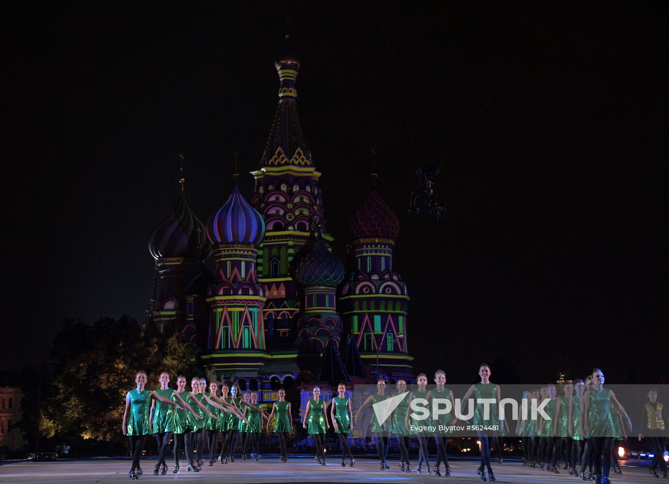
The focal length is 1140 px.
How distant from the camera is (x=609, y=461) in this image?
17.8 meters

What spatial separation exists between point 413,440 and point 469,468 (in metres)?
42.9

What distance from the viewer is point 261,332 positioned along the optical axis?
77938mm

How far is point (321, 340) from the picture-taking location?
78938 mm

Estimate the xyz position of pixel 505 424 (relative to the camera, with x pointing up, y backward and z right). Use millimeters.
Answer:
(-3866, -24156, 3630)

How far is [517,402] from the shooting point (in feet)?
94.1

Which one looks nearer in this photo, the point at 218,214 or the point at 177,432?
the point at 177,432

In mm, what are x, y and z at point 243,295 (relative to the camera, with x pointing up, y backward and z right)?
(-3641, -76812, -6155)

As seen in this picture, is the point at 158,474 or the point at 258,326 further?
the point at 258,326

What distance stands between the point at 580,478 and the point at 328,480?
4976 mm

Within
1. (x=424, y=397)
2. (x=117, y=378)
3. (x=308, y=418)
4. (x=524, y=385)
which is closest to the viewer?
(x=424, y=397)

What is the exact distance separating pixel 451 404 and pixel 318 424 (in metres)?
4.87

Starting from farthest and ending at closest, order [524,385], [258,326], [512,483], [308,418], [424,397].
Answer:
[258,326] → [524,385] → [308,418] → [424,397] → [512,483]

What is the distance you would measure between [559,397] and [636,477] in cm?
205

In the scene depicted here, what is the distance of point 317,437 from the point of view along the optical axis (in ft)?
81.6

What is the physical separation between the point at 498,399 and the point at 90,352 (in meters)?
37.2

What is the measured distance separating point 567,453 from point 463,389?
2812 cm

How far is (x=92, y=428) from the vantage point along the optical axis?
172 ft

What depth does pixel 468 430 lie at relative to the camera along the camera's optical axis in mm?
22891

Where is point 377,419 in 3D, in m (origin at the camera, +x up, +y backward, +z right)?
(-3.62, -23.25, 0.88)

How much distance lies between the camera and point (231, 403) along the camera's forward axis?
82.3 feet

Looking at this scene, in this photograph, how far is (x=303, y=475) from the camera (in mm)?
20078
